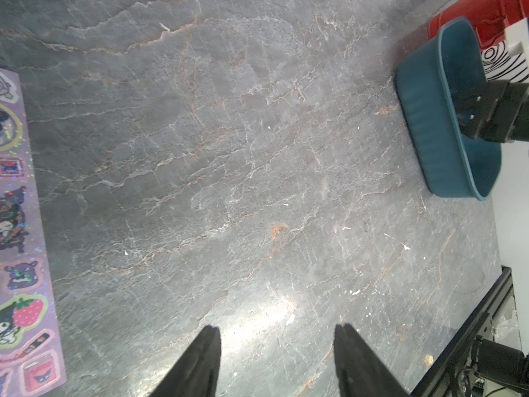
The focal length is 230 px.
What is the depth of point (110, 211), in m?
0.150
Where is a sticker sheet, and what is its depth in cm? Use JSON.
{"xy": [6, 352], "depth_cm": 12.2}
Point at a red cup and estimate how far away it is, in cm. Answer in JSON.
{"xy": [491, 13], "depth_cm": 35.1}
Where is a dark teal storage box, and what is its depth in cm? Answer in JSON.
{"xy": [457, 57], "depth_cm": 37.7}
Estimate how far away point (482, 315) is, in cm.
47.2
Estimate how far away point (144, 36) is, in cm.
16.7
